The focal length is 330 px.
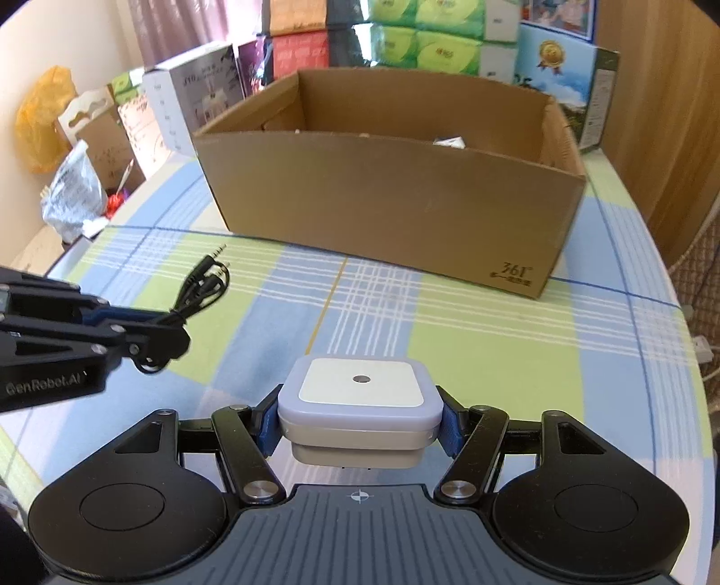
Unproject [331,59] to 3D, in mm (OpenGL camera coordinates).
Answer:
(-46, 418, -441)

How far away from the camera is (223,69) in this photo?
1.432 feet

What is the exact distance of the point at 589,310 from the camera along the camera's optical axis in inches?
10.33

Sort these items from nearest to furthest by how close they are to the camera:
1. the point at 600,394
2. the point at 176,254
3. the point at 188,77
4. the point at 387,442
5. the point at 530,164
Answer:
the point at 387,442, the point at 530,164, the point at 600,394, the point at 176,254, the point at 188,77

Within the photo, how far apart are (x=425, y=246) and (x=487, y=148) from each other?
8.28 inches

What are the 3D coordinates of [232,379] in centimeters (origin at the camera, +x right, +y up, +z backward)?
(-10.0, -5.3, -25.0)

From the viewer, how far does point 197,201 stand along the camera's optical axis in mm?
415

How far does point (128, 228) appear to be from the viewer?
0.400m

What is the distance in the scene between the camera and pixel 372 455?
0.109 meters

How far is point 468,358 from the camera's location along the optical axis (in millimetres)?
249

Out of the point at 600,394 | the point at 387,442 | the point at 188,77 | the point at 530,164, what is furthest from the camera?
the point at 188,77

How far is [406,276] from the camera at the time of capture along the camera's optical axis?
11.98 inches

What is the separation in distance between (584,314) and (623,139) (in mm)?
557

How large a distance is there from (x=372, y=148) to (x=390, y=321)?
137 mm

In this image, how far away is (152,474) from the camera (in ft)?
0.178

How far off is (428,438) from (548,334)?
205mm

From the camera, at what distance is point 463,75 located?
30.7 centimetres

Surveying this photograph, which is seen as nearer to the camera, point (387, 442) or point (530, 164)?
point (387, 442)

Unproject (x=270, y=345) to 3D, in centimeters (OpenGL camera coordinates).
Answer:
(-7.3, -2.7, -26.8)

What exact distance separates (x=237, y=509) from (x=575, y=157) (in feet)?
0.890

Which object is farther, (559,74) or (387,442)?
(559,74)

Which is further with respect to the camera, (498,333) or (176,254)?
(176,254)

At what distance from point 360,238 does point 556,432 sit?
0.819 feet
